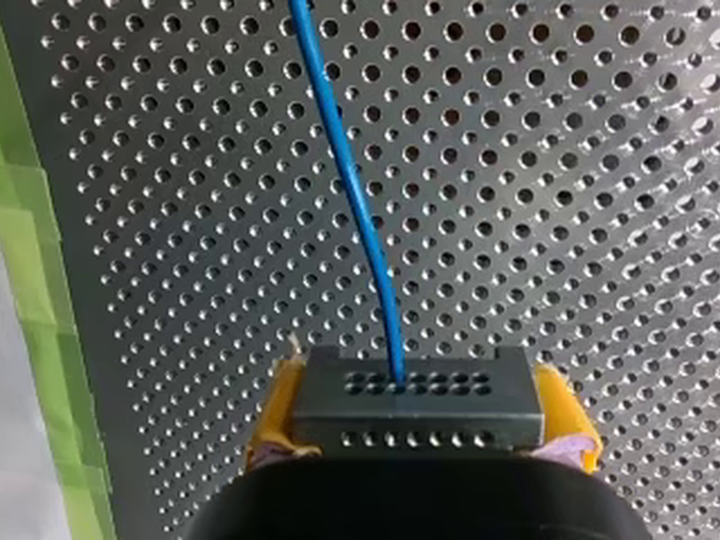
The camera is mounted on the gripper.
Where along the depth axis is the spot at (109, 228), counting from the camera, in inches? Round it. 16 in
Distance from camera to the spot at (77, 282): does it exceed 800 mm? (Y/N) N
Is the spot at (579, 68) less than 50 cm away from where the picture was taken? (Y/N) Y
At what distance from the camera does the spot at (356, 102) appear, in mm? 347 mm
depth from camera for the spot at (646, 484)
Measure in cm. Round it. 42 cm
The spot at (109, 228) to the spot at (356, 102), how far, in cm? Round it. 17 cm
